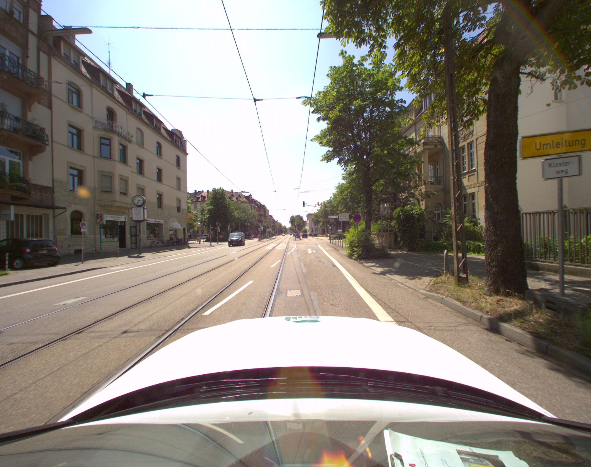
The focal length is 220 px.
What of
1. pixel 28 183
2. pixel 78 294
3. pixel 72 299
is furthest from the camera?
pixel 28 183

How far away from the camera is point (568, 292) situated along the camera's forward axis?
16.2ft

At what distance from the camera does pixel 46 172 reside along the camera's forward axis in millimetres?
15922

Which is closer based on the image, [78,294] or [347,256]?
[78,294]

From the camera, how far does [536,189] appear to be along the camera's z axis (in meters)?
16.1

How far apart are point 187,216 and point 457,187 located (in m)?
39.1

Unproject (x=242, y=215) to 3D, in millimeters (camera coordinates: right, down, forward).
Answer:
(-17058, -4904, 65750)

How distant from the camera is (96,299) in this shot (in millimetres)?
5442

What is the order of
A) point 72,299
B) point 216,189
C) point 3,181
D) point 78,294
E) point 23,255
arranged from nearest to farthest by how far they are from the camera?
point 72,299, point 78,294, point 23,255, point 3,181, point 216,189

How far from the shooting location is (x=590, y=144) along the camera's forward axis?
346 centimetres

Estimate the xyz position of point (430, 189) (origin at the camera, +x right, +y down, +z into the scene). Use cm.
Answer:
(1209, -386, 2046)

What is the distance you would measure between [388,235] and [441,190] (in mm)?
7045

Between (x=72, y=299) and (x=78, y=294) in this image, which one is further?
(x=78, y=294)

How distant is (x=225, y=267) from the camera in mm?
10173

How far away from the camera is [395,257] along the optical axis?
12862 millimetres

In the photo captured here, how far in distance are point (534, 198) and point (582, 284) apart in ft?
49.6

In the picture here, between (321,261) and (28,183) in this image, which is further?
(28,183)

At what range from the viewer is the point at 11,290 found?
7181 millimetres

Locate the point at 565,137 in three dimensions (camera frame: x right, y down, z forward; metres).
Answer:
(4.15, -1.45, 3.45)

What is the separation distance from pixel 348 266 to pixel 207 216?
52.3 metres

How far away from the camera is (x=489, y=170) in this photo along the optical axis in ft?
15.5

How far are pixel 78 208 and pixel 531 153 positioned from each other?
2649 centimetres

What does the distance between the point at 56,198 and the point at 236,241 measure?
17.9 m
